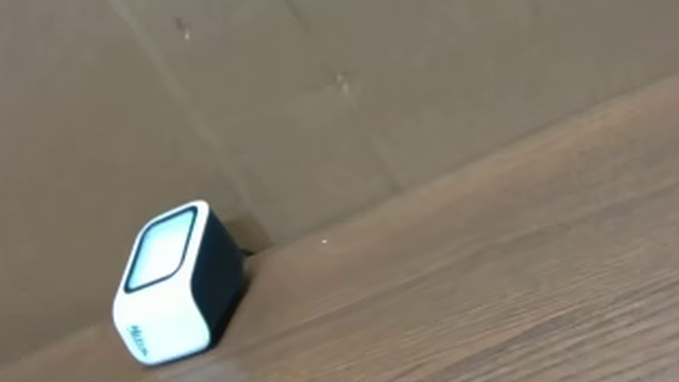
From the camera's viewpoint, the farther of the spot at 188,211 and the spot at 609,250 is the spot at 188,211.
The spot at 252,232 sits 28.2 inches from the camera.
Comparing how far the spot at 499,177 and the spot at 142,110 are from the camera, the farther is the spot at 142,110.
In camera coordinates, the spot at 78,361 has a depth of 28.6 inches.
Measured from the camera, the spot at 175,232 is 24.9 inches away.
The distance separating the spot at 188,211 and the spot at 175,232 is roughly 1.0 inches.
